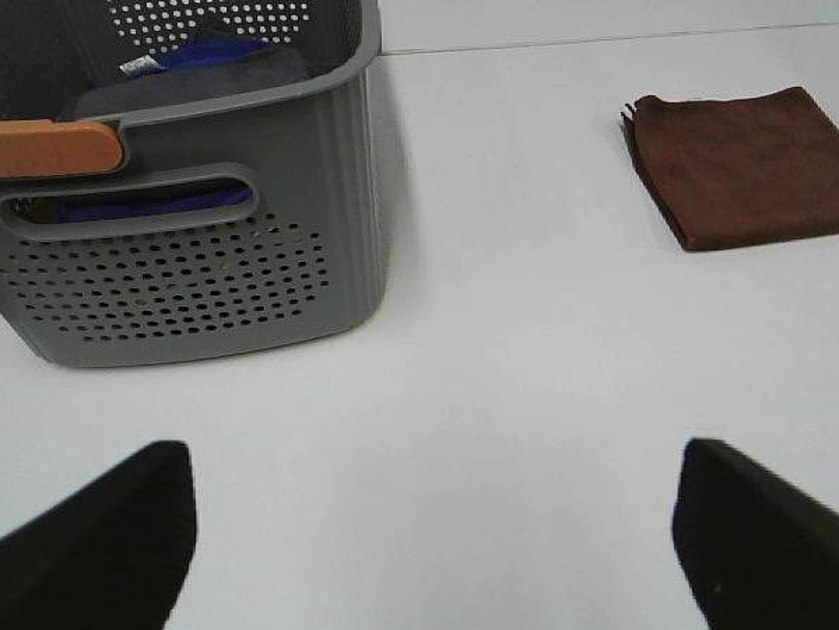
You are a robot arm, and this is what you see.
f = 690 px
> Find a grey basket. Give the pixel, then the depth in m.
(202, 280), 0.37 metres
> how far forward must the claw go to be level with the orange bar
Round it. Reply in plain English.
0.19 metres ahead.
